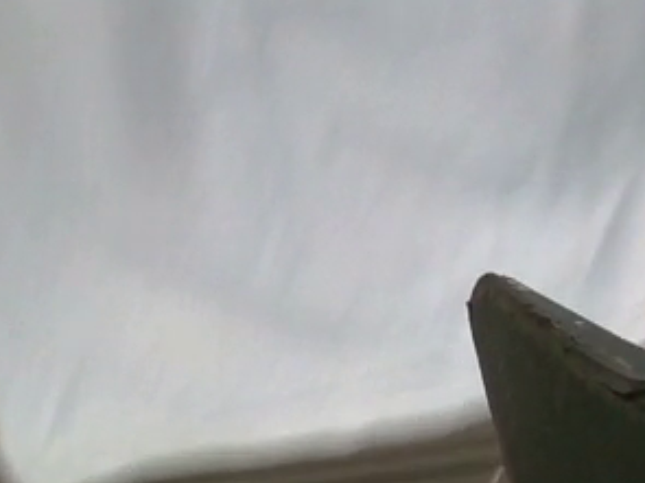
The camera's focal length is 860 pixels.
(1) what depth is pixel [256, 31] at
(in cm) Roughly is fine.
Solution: 33 centimetres
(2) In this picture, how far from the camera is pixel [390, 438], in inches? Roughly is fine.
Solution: 15 inches
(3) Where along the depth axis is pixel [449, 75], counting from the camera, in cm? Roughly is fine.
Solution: 35 centimetres
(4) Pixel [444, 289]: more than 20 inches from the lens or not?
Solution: nope
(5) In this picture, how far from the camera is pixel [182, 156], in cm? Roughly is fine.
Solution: 33 centimetres
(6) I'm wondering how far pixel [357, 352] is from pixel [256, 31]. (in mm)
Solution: 143 millimetres
